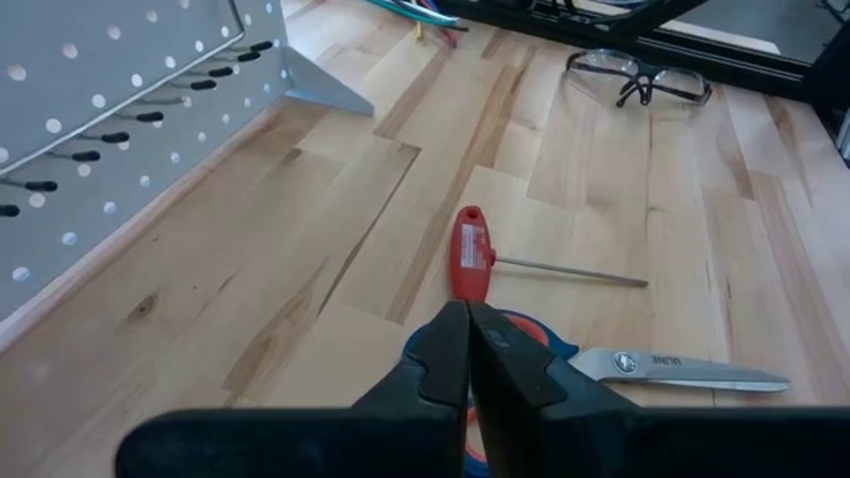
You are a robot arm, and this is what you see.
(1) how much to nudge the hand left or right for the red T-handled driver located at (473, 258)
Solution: Right: 1.5 centimeters.
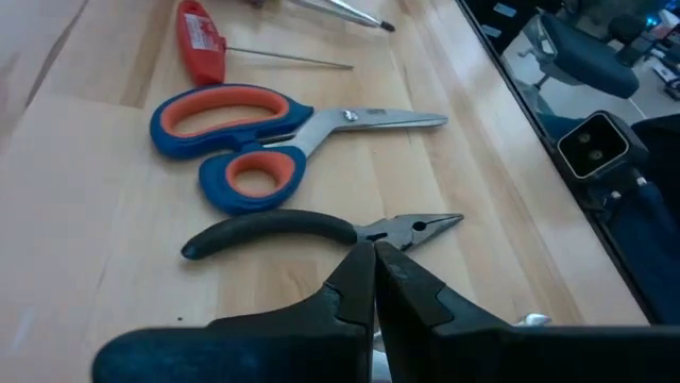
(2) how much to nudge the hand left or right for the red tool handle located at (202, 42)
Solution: Left: 9.2 centimeters.
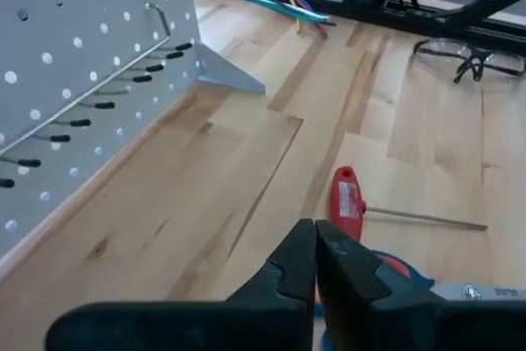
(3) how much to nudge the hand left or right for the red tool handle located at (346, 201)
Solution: Right: 3.6 centimeters.
